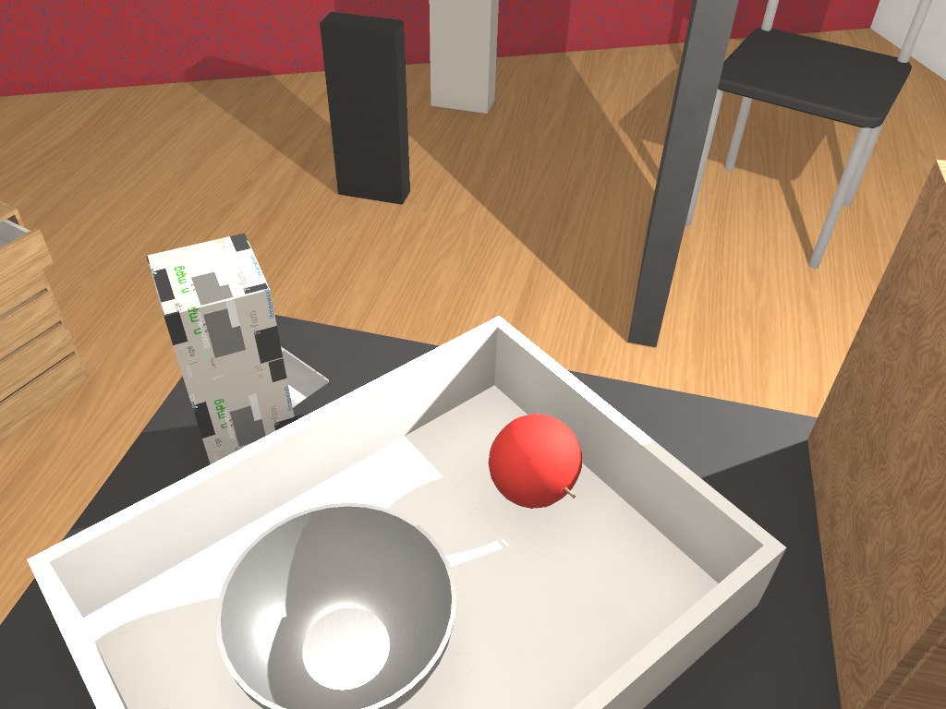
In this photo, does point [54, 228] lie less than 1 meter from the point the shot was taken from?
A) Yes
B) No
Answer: B
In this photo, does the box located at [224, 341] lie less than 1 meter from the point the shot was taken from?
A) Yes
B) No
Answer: A
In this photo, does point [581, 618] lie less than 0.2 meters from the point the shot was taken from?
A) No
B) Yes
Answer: A
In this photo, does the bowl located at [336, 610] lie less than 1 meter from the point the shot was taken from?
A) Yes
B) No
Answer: A
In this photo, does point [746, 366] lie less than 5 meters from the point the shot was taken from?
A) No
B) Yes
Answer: B
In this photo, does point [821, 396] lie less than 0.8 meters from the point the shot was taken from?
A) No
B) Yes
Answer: A
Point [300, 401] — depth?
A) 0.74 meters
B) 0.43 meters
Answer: A
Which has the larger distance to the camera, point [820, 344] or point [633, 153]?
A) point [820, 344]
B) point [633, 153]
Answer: B
